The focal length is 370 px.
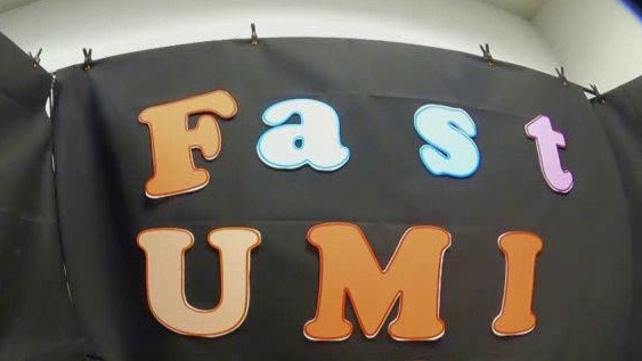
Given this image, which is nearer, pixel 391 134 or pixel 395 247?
pixel 395 247

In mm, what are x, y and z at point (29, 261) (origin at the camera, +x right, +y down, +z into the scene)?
(-696, 187, 652)

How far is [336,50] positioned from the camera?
43.40 inches

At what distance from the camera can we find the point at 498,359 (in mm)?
832

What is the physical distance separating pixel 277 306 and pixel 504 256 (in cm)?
65.1

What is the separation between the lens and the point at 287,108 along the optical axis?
1.012m

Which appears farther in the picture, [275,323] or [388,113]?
[388,113]

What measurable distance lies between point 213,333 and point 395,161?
2.301ft

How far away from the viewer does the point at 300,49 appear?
1.093m

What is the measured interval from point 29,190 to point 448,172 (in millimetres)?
1123

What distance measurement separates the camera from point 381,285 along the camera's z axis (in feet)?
2.831

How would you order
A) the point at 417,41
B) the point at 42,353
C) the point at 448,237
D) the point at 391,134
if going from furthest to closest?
the point at 417,41, the point at 391,134, the point at 448,237, the point at 42,353

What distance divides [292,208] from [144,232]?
1.322 ft

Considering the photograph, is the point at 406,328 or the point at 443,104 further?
the point at 443,104

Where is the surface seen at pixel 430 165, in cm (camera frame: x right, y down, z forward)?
(30.2, -6.0, 98.1)

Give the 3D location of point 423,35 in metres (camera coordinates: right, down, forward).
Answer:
(0.415, -0.613, 1.215)

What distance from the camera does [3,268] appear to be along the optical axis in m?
0.547

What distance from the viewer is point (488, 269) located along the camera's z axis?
0.903 metres

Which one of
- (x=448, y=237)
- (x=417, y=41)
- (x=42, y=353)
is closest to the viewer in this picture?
(x=42, y=353)

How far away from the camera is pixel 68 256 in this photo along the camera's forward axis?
2.697ft

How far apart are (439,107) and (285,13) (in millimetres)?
607

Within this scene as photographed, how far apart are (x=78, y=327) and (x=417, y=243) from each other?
0.987 m

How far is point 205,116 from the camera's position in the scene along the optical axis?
98.8 centimetres
